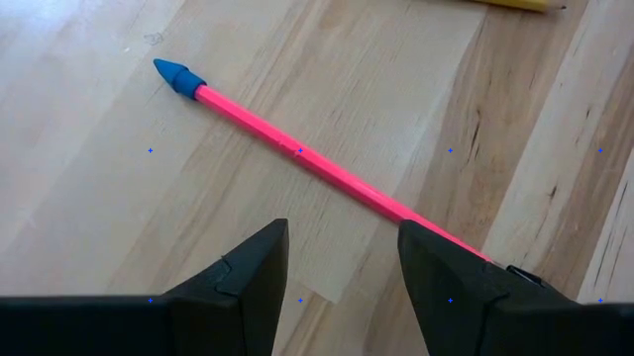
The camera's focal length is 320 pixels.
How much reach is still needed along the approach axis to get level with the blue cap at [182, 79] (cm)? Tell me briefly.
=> 5.1 cm forward.
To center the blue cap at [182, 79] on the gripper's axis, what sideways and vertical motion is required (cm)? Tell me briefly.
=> Slide 7.1 cm left and 4.9 cm up.
